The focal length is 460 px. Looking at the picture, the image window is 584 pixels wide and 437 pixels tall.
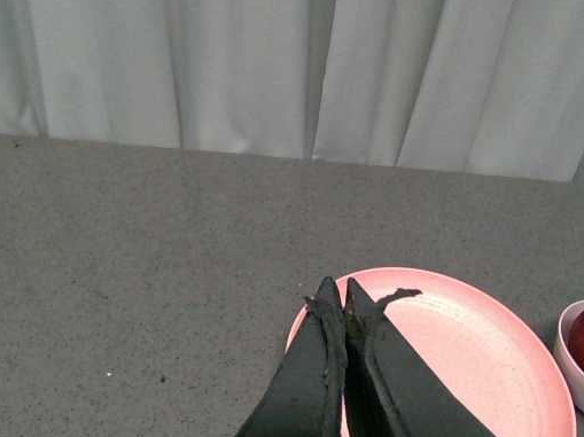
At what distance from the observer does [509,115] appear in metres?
0.629

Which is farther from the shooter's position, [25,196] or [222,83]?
[222,83]

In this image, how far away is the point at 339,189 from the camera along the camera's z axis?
2.042ft

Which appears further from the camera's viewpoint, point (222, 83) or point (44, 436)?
point (222, 83)

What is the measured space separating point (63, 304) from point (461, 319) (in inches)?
14.96

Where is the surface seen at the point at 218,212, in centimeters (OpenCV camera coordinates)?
(-9.0, -0.7, 56.5)

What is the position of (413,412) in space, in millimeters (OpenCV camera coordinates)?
(17, 27, 64)

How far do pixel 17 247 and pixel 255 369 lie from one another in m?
0.303

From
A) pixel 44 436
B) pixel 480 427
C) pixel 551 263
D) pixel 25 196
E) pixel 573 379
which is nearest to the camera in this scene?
pixel 480 427

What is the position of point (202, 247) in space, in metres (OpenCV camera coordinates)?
(-0.100, 0.032, 0.513)

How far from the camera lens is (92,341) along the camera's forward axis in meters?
0.404

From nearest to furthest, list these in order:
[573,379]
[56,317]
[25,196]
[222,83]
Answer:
[573,379] → [56,317] → [25,196] → [222,83]

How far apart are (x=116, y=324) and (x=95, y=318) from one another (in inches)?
0.85

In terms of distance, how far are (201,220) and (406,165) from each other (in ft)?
1.048

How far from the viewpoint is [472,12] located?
1.766 ft

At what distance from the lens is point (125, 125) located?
2.204 feet

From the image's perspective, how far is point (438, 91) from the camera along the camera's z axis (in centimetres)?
60.0

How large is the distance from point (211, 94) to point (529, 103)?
43.5 centimetres

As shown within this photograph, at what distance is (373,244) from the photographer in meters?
0.534

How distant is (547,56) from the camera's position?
575 millimetres

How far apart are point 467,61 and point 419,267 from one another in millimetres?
275

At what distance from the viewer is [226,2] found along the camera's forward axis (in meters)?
0.561
